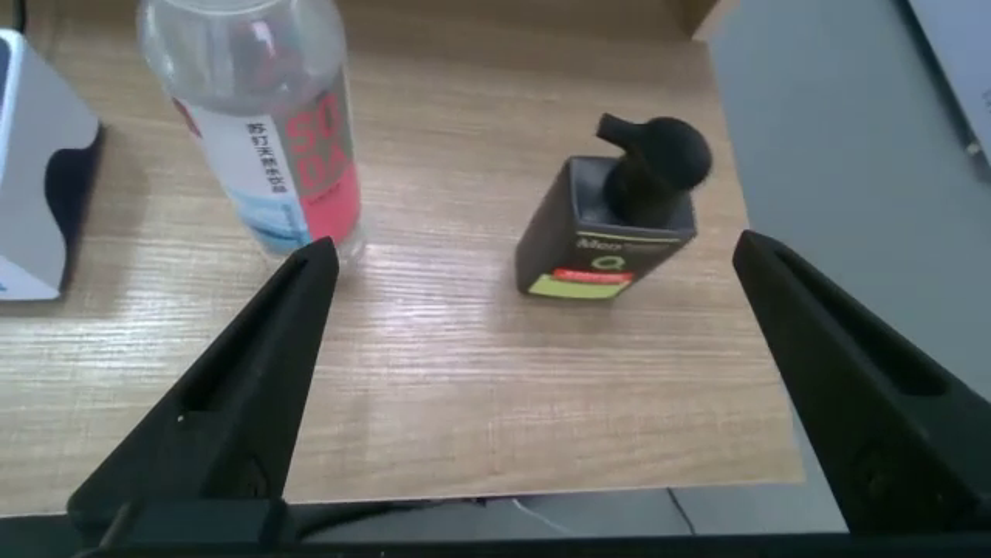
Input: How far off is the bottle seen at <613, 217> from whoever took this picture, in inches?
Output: The camera is 8.3in from the bottle seen at <613, 217>.
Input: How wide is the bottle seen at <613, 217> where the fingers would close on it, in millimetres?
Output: Close to 65mm.
